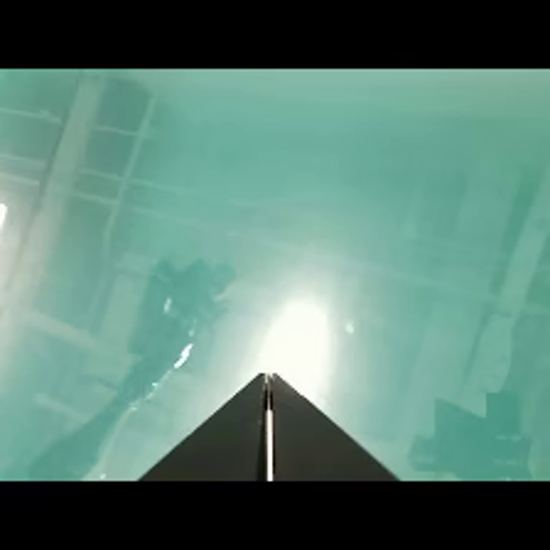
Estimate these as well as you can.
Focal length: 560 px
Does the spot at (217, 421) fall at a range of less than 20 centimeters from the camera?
Yes.
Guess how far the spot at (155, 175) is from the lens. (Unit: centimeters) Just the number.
43.8
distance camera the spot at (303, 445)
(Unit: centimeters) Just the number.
11.7
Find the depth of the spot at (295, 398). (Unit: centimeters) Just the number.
14.5
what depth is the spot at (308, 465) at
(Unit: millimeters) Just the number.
108
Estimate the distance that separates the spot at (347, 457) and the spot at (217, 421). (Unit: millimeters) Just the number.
33
